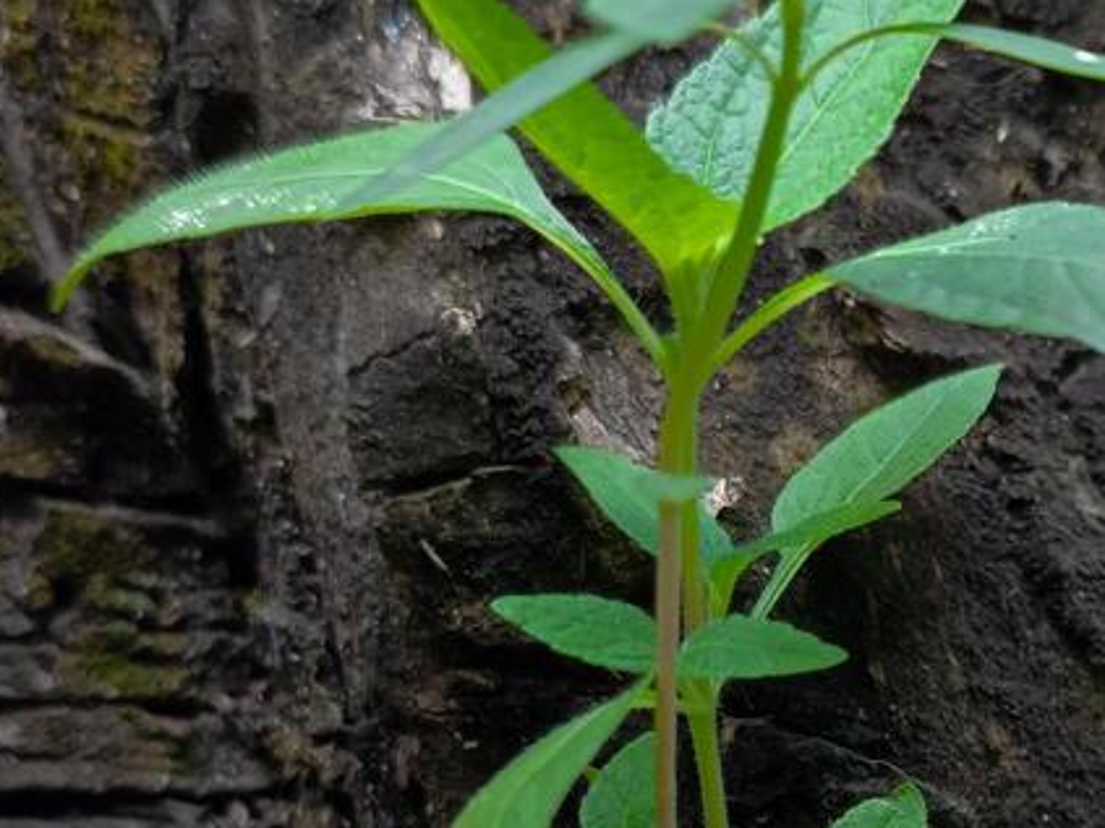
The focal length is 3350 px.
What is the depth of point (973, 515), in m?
0.605
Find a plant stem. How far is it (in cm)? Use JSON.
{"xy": [704, 716], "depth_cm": 51.2}
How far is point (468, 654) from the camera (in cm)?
59.2
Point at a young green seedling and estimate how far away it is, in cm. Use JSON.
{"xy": [714, 317], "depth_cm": 48.0}
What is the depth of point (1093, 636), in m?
0.607
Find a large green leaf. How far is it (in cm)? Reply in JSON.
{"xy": [335, 194], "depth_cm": 49.5}
